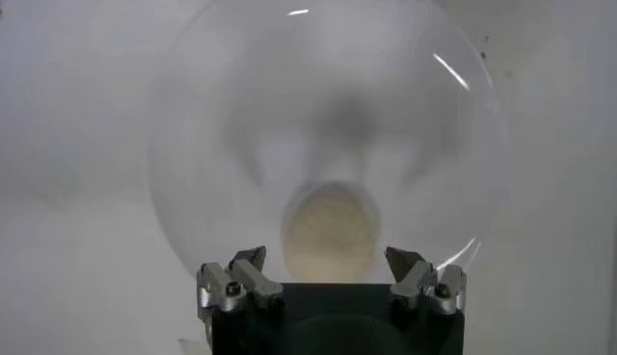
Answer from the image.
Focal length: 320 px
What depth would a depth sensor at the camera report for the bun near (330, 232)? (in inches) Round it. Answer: Roughly 11 inches.
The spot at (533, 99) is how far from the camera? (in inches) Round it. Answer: Roughly 12 inches.
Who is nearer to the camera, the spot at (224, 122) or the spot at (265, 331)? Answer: The spot at (265, 331).
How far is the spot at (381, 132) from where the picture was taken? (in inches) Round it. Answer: Roughly 12 inches.
